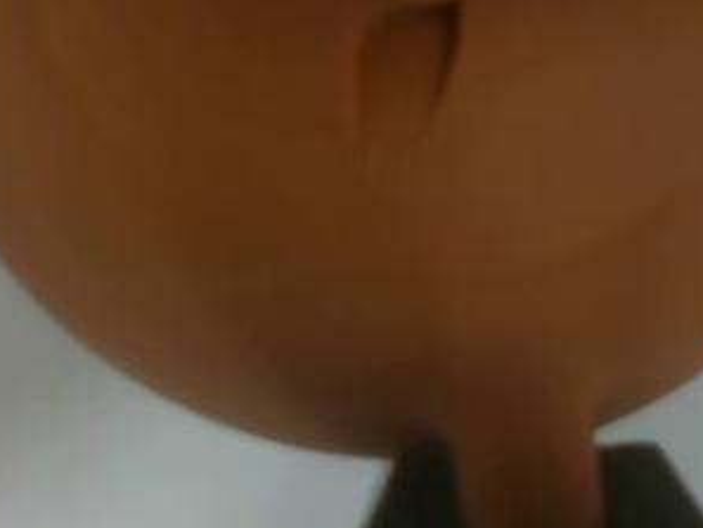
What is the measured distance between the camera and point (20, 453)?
0.765 ft

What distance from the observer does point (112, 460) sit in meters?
0.247

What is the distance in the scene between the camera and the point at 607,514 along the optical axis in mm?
103

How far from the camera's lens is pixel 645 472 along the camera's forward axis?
110mm
